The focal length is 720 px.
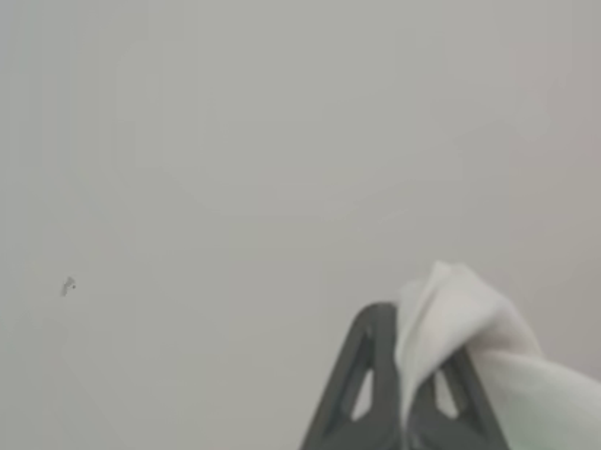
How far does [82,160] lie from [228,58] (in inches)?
2.85

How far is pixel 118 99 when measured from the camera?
0.308 m

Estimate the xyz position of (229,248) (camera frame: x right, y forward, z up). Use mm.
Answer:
(-30, 319, -10)

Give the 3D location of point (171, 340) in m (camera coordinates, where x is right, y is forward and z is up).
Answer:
(-0.057, 0.339, -0.052)

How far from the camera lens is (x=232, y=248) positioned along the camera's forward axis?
1.047 feet

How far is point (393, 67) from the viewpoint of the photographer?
309 millimetres

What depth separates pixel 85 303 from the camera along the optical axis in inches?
12.92

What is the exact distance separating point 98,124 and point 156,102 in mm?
25

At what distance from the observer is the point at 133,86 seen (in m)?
0.309

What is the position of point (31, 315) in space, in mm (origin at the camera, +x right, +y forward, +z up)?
(-114, 330, -39)

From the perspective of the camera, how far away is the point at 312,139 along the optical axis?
0.996 feet

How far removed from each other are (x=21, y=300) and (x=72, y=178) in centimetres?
6.0

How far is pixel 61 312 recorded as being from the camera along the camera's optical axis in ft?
1.081

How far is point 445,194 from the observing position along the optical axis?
1.038 ft

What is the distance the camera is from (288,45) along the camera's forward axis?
30.0cm
